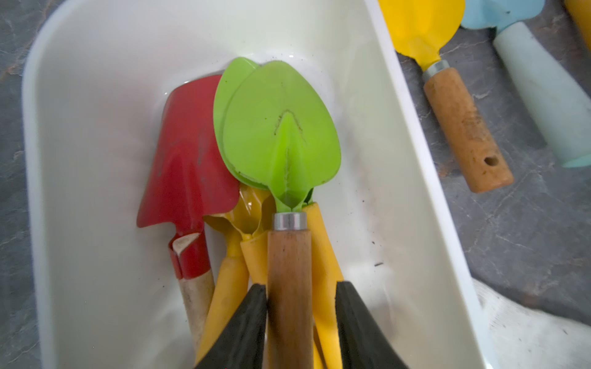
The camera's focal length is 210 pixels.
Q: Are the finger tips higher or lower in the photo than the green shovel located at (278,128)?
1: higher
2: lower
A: 2
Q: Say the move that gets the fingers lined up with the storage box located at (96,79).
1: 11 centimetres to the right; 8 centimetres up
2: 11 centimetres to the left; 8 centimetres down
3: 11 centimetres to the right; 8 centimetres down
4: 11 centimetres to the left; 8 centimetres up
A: 4
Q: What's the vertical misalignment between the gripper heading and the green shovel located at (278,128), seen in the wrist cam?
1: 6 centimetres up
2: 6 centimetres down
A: 1
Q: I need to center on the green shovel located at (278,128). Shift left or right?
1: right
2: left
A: 2
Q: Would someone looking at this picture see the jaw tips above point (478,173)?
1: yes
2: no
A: 2
